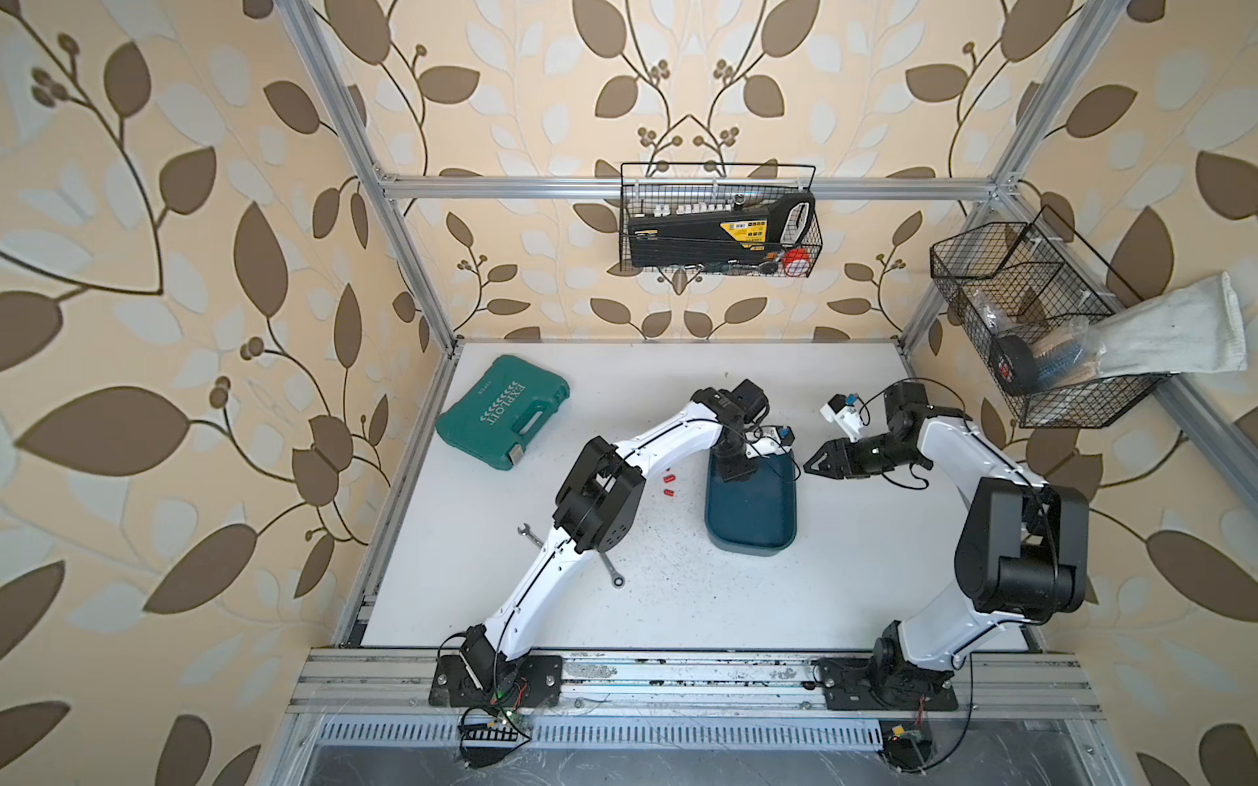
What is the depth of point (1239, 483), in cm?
53.4
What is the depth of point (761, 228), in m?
0.838
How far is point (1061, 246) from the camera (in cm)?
79.6
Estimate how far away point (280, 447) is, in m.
0.723
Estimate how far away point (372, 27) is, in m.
0.756
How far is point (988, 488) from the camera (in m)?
0.486
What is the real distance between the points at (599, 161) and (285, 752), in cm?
107.9
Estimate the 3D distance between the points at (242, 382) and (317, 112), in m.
0.473
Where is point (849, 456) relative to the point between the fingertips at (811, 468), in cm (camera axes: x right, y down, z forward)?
3.1, -3.6, -9.4
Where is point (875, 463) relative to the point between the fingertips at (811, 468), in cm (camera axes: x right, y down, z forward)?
6.7, -2.7, -11.1
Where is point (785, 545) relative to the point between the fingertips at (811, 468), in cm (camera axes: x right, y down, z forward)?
-6.6, 12.4, -6.1
